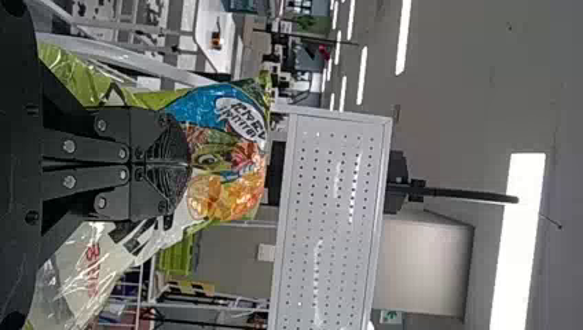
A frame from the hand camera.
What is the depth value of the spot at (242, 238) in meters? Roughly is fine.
Roughly 2.2m.
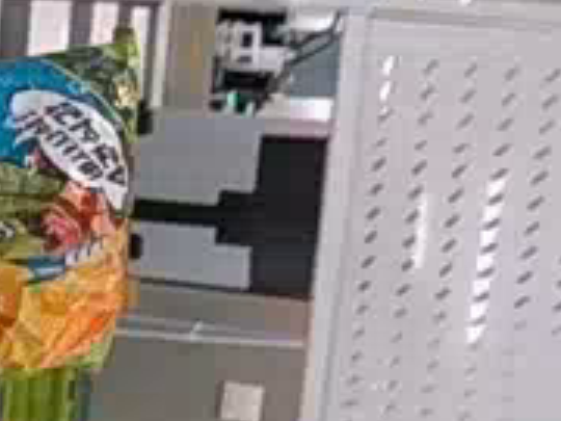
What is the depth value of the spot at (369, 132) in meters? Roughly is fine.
Roughly 0.5m.
